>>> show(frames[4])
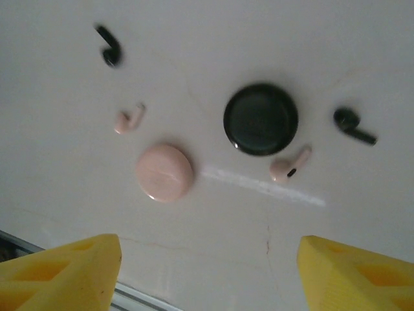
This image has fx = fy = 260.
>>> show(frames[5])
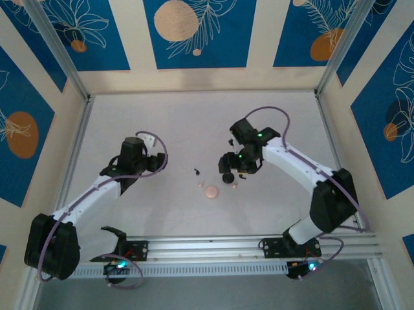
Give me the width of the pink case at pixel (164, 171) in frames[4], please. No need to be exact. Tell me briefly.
Something like 2 inches.
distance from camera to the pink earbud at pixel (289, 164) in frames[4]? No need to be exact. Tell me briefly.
7 inches from the camera.
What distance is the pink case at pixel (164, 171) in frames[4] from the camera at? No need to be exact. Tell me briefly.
Maybe 8 inches.
